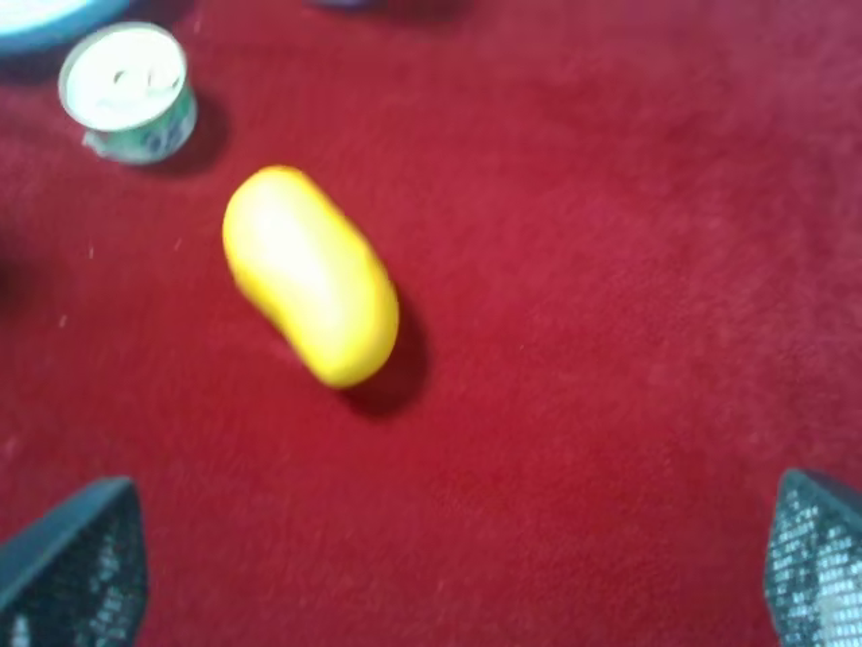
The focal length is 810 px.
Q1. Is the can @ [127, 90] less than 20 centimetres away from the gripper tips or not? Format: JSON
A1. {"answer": false}

